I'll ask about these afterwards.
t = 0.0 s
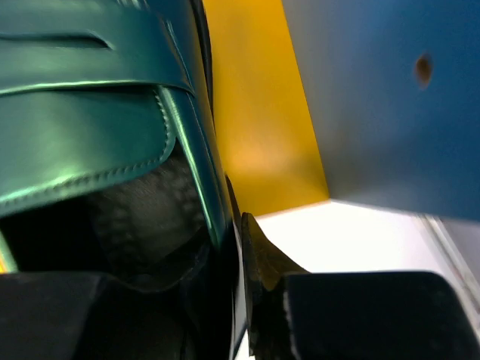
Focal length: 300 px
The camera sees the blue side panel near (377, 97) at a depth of 0.10 m.
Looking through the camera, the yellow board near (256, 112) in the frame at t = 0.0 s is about 0.20 m away.
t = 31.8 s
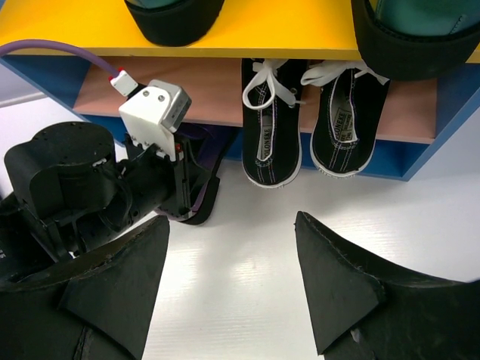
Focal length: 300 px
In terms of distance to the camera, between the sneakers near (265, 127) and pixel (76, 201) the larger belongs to the sneakers near (265, 127).
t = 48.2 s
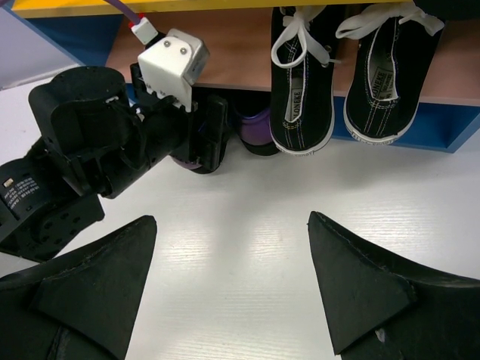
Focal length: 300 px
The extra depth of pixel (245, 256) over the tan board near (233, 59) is 0.08 m.
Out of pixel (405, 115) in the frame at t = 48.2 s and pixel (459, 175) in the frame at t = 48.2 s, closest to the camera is pixel (405, 115) in the frame at t = 48.2 s.
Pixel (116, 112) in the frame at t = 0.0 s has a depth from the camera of 0.09 m.
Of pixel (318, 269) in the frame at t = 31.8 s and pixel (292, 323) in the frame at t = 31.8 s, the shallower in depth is pixel (318, 269) in the frame at t = 31.8 s.
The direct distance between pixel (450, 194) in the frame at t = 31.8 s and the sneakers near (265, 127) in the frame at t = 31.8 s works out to 0.31 m.
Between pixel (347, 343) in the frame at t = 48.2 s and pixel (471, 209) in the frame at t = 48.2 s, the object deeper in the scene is pixel (471, 209) in the frame at t = 48.2 s.
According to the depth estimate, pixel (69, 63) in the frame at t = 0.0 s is 0.09 m from the camera.
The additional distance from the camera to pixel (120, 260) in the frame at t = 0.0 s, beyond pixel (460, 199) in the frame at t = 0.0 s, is 0.08 m.
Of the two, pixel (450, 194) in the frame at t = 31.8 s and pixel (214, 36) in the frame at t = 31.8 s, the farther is pixel (450, 194) in the frame at t = 31.8 s.
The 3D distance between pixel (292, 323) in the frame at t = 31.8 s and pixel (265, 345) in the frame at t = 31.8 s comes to 0.05 m.
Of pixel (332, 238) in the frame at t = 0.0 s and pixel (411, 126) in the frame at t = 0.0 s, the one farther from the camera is pixel (332, 238) in the frame at t = 0.0 s.
